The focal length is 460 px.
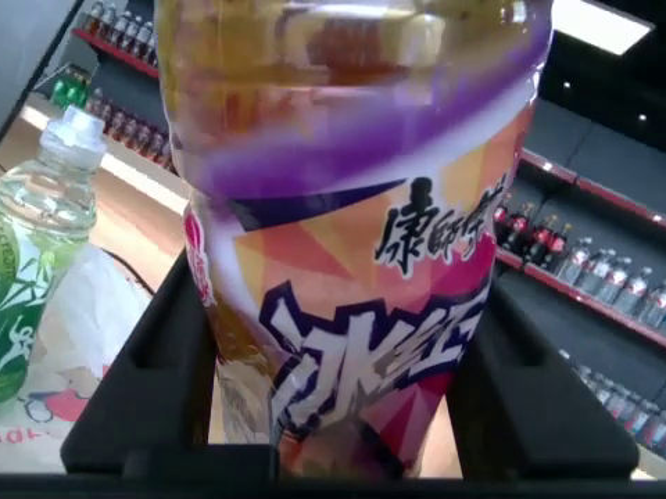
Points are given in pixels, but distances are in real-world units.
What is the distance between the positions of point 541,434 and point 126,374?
0.07m

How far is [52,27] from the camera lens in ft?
1.96

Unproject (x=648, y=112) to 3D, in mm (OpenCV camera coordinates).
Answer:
(1505, -657, 2336)

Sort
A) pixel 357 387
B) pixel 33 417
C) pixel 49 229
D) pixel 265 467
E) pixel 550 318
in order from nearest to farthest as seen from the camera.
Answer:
pixel 265 467 → pixel 357 387 → pixel 49 229 → pixel 33 417 → pixel 550 318

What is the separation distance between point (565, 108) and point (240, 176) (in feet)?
9.38

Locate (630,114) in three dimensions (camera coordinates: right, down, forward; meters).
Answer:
(1.450, -0.665, 2.378)

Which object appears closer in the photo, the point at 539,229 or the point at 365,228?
the point at 365,228

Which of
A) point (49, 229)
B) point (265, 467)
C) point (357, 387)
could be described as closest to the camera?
point (265, 467)

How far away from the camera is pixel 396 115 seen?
0.06 meters

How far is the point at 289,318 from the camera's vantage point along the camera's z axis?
7.6 centimetres

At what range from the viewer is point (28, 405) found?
0.34 meters

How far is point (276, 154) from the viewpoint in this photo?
64 millimetres

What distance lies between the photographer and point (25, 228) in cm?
28.0

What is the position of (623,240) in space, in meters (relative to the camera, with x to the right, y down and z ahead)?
(1.365, -0.043, 2.293)

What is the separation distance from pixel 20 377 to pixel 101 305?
96mm

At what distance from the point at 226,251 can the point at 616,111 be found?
9.232 feet

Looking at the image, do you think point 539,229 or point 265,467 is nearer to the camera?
point 265,467

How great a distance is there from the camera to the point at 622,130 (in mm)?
2435

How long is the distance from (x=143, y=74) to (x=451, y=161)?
2512 mm

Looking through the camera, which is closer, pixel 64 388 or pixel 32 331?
pixel 32 331

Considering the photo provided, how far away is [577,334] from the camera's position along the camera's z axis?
206.4 centimetres

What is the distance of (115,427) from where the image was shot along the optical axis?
6.6 centimetres
